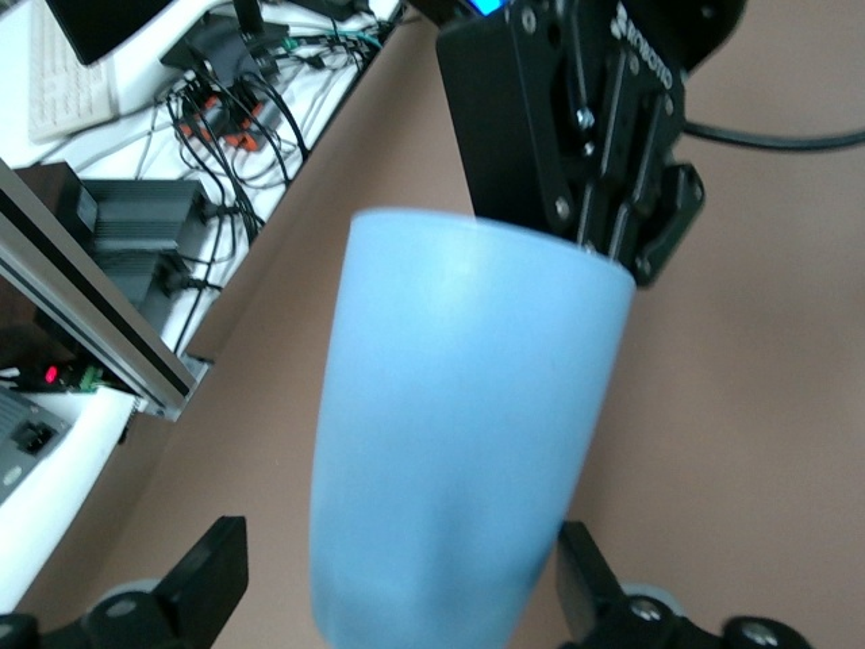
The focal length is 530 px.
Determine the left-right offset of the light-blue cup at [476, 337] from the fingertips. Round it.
2 cm right.
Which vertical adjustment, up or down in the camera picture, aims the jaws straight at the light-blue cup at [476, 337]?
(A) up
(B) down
A
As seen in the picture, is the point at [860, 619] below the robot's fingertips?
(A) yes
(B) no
A
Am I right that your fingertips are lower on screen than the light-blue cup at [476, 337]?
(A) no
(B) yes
B
